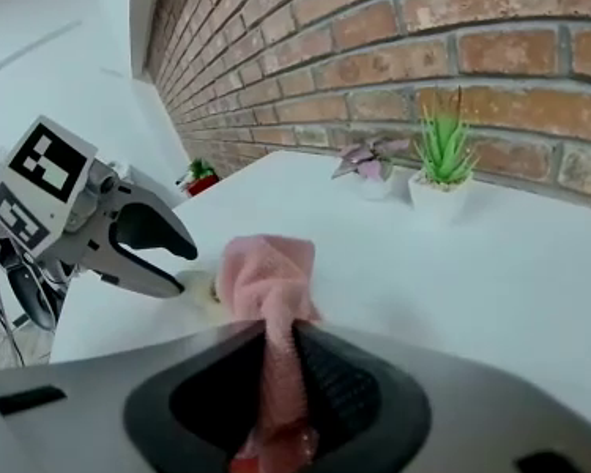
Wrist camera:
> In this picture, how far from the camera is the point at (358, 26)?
From where the picture was taken, the point at (358, 26) is about 247 mm away.
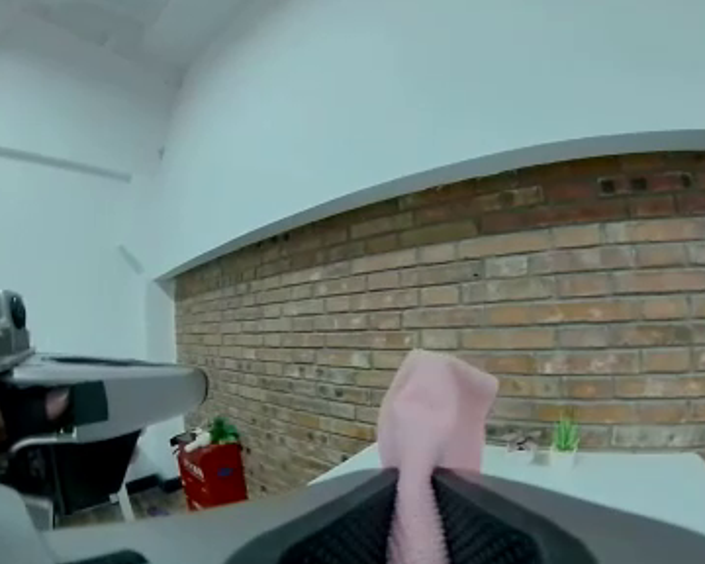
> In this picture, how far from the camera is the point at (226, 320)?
From where the picture was taken, the point at (226, 320) is about 1461 mm away.
